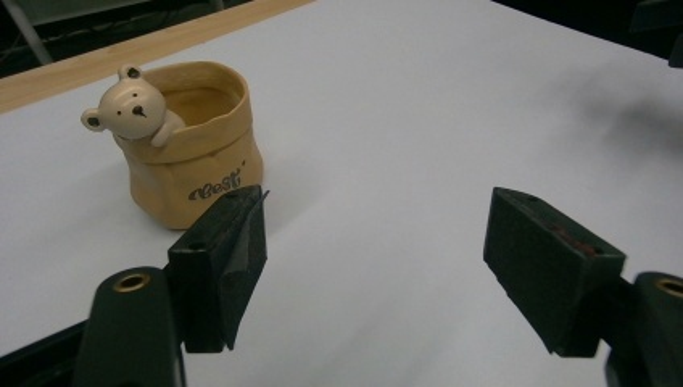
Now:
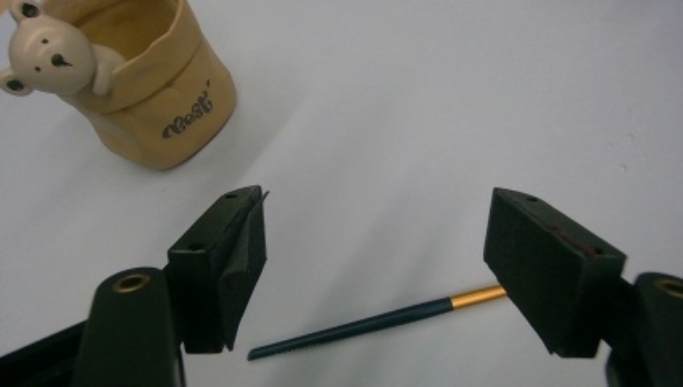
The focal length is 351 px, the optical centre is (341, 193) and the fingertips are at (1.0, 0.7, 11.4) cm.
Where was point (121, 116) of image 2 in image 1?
[162, 170]
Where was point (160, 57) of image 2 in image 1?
[214, 130]
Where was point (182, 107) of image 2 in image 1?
[216, 176]
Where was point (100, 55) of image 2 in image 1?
[169, 117]
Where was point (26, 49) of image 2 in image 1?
[117, 97]
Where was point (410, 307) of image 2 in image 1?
out of view
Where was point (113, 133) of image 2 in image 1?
[146, 183]
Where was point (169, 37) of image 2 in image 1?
[227, 118]
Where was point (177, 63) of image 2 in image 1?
[225, 139]
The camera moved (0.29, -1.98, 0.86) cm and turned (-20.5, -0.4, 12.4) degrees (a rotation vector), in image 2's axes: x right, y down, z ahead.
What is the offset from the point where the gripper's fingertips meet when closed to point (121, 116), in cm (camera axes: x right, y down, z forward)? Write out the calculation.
Same point in image 1: (162, 170)
Lens distortion: small
Without the rotation = (162, 170) rotated by (20.5, 0.4, -12.4) degrees = (137, 80)
Shift in y = 80 - 116 = -36 px
Pixels from centre = 80 - 193 = -113 px
Depth = (focal length * move down - pixels from centre * move ahead) / shift = (351 * (-1.98) - (-113) * 0.86) / (-36) = (-694.98 - (-97.18)) / (-36) = -597.8 / (-36) = 16.6 cm
Right of the camera = (x - centre x) * depth / focal length = (121 - 341) * 16.6 / 351 = -10.4 cm
Down from the camera = (y - centre y) * depth / focal length = (116 - 193) * 16.6 / 351 = -3.6 cm
From the fingertips = (right, down, depth) - fingertips = (-10.4, -3.6, 16.6) - (1.0, 0.7, 11.4) = (-11.4, -4.3, 5.2) cm
Would closing now pinch that exact spot? no
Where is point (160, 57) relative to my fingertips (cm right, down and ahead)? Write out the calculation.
Same point in image 1: (214, 130)
Lens distortion: small
Without the rotation = (214, 130) rotated by (20.5, 0.4, -12.4) degrees = (174, 21)
Shift in y = 21 - 57 = -36 px
Pixels from centre = 21 - 193 = -172 px
Depth = (focal length * move down - pixels from centre * move ahead) / shift = (351 * (-1.98) - (-172) * 0.86) / (-36) = (-694.98 - (-147.92)) / (-36) = -547.06 / (-36) = 15.2 cm
Right of the camera = (x - centre x) * depth / focal length = (160 - 341) * 15.2 / 351 = -7.8 cm
Down from the camera = (y - centre y) * depth / focal length = (57 - 193) * 15.2 / 351 = -5.9 cm
From the fingertips = (right, down, depth) - fingertips = (-7.8, -5.9, 15.2) - (1.0, 0.7, 11.4) = (-8.8, -6.6, 3.8) cm
Would closing now pinch that exact spot? no
